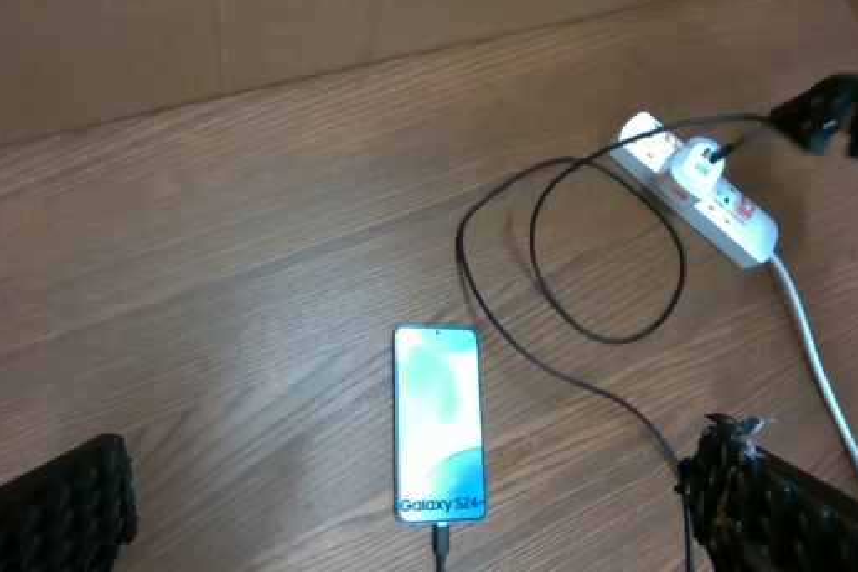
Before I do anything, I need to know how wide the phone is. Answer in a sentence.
That'd be about 7 centimetres.
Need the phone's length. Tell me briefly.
Probably 16 centimetres.
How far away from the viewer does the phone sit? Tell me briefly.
Approximately 47 centimetres.
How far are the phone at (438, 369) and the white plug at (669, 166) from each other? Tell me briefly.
Somewhere around 32 centimetres.
